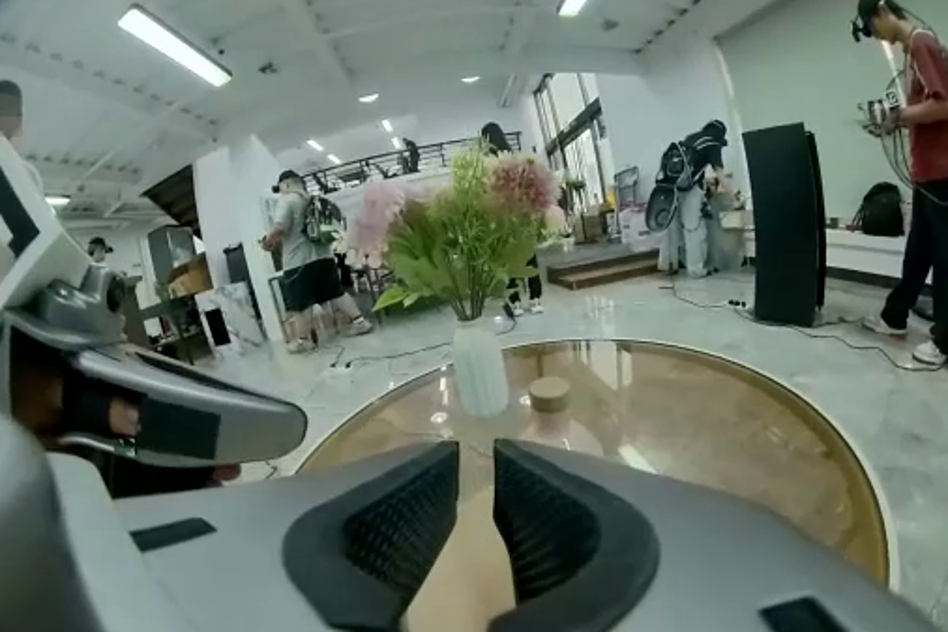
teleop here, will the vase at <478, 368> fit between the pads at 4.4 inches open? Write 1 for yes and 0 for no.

1

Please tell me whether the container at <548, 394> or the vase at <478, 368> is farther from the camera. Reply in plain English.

I'd go with the vase.

